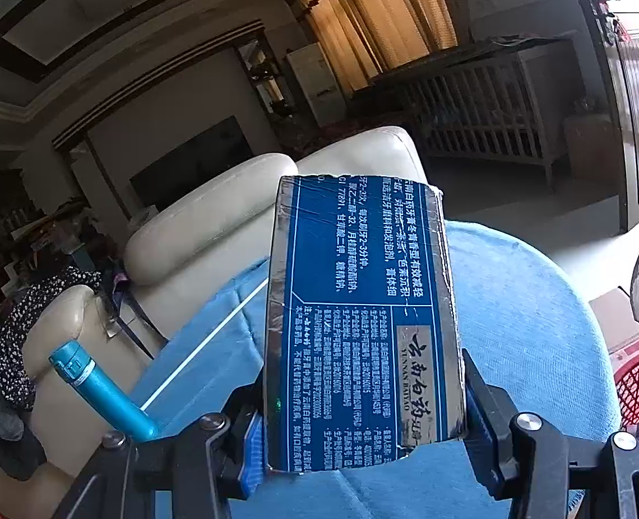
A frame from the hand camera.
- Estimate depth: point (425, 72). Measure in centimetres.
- The camera is 202.3 centimetres from point (425, 72).
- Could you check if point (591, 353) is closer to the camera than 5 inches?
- no
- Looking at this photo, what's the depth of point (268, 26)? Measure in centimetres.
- Around 414.4 centimetres.
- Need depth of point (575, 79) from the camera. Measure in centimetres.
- The camera is 147.4 centimetres from point (575, 79).
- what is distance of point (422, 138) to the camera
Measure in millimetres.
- Approximately 2536 millimetres.
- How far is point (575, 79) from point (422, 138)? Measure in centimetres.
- About 130.2 centimetres.
